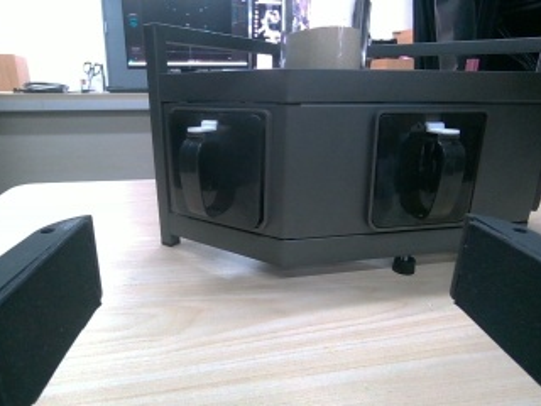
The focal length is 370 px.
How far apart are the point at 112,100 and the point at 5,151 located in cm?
47.7

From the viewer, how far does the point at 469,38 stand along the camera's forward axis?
1432 millimetres

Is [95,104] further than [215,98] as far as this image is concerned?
Yes

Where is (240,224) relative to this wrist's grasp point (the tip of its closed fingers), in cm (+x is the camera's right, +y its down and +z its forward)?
(-1.6, 0.4, 8.8)

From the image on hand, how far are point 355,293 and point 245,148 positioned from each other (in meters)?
0.098

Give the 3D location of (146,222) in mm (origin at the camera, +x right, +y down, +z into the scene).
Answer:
(-102, 16, 294)

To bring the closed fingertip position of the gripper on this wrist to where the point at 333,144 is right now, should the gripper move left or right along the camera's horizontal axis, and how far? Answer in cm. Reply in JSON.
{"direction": "right", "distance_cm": 3.2}

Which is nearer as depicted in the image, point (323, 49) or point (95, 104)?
point (323, 49)

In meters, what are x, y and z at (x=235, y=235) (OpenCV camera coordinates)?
(-0.020, 0.019, 0.209)

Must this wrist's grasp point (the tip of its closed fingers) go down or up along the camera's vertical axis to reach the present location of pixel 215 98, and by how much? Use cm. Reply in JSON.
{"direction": "up", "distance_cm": 6.3}

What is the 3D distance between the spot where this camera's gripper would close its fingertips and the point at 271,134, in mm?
80

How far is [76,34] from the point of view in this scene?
3.140 meters

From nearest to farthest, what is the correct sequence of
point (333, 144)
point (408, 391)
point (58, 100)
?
point (408, 391) → point (333, 144) → point (58, 100)

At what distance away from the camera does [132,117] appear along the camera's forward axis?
1495 mm

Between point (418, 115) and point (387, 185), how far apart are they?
0.128 feet

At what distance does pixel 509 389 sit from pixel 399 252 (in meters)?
0.092

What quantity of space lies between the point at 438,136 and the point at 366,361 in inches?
4.47

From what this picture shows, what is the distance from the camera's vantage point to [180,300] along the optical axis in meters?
0.187

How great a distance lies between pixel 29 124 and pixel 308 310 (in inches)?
62.95

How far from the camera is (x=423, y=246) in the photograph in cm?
22.9

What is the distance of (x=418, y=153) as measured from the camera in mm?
201

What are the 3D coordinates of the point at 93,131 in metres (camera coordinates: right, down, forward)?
(-0.735, -0.299, 1.467)

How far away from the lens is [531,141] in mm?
237

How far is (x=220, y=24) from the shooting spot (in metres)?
1.813

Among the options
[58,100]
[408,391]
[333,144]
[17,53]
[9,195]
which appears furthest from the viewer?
[17,53]

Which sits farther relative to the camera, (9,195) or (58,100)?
(58,100)

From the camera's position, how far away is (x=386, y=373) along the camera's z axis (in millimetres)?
145
